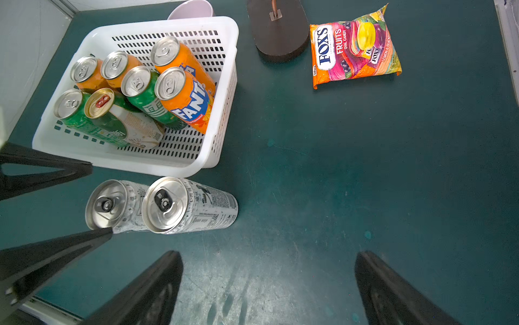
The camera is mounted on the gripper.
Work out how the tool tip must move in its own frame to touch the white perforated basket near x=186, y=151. Left: 16.5 cm, then down: 6.8 cm, then forward: 28.1 cm.
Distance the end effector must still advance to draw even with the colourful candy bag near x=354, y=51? 32.4 cm.
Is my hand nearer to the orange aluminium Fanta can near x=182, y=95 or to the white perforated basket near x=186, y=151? The orange aluminium Fanta can.
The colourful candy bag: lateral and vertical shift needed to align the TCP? Right: 16.3 cm, then up: 10.4 cm.
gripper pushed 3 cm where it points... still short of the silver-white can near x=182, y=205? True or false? True.
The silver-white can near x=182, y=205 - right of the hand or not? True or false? False.
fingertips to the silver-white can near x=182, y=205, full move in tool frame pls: Left: 8.7 cm, then down: 3.8 cm, then forward: 8.6 cm.
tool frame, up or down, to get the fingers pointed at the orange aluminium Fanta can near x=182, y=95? Up.
